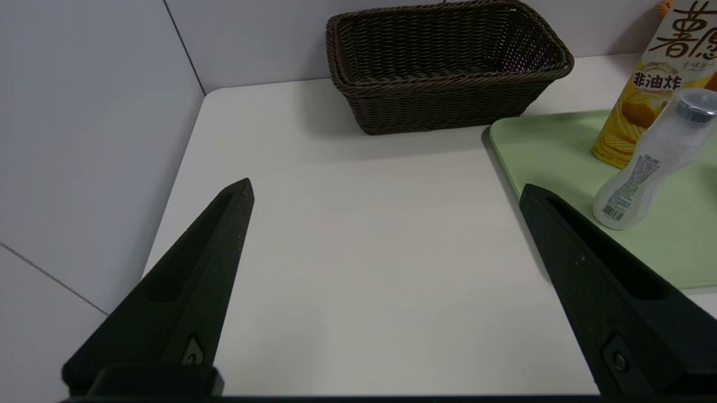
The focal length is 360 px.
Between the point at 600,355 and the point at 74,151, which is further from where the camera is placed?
the point at 74,151

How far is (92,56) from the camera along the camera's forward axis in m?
0.351

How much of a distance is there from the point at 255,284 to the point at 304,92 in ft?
1.158

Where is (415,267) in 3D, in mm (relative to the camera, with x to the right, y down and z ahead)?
(60, 66, 376)

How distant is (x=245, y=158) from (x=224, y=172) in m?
0.035

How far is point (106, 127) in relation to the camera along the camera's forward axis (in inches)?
14.41

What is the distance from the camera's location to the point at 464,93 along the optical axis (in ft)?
1.455

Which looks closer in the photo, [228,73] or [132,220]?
[132,220]

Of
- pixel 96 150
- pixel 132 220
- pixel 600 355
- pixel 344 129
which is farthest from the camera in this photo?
pixel 344 129

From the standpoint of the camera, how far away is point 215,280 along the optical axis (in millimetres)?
89

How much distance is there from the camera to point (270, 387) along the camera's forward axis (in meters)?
0.309

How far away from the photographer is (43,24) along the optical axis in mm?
297

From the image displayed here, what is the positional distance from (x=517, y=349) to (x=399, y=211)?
7.36 inches

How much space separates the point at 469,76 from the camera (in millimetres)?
424

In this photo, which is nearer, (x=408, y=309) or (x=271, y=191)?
(x=408, y=309)

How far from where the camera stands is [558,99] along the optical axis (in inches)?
21.55

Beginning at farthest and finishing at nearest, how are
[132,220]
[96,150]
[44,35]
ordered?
[132,220]
[96,150]
[44,35]

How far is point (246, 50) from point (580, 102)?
0.523 metres

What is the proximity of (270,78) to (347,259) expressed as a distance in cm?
38.5

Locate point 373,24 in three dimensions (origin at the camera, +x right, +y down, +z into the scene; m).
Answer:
(0.024, -0.270, 0.541)

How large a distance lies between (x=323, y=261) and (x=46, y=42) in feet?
1.017

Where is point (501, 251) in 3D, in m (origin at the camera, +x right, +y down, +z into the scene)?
(0.152, 0.051, 0.382)

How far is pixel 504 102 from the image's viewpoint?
47.3cm
